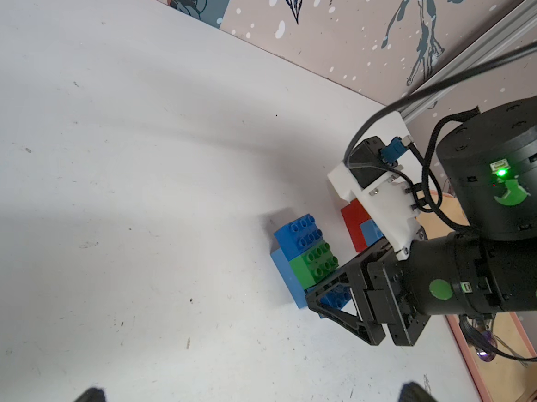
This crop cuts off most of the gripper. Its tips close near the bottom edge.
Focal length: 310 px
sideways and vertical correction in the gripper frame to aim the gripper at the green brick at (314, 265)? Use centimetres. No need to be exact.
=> You'd move 7 cm to the right and 10 cm down.
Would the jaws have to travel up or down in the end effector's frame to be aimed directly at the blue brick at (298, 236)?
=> To aim directly at the blue brick at (298, 236), the end effector must shift, in its own frame, down.
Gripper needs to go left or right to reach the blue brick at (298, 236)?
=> That's right.
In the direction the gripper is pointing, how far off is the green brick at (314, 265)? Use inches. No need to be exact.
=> 8 in along the approach axis.
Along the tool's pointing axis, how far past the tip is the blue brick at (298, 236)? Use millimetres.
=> Still 224 mm.
